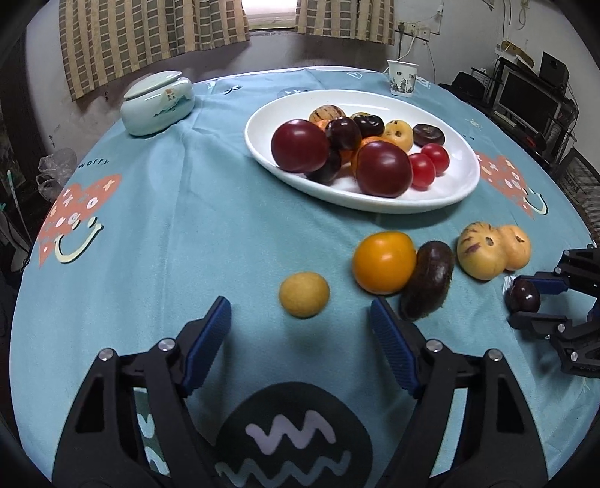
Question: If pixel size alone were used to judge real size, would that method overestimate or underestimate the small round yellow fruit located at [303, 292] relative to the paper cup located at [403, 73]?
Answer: overestimate

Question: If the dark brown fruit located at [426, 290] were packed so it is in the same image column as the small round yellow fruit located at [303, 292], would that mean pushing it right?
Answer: no

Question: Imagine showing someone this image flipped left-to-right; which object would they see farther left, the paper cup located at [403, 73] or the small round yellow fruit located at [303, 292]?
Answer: the paper cup

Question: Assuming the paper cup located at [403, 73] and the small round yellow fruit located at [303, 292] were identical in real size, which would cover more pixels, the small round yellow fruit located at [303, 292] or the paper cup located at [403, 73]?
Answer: the small round yellow fruit

